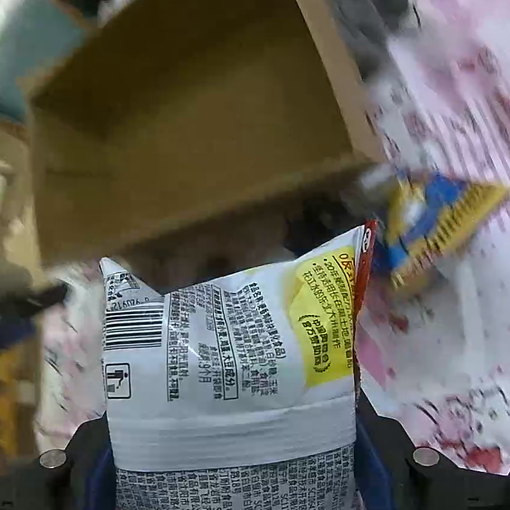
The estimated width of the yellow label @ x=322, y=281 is 2 centimeters.
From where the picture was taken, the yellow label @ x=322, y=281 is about 10 centimeters away.
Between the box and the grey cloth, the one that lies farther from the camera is the box.
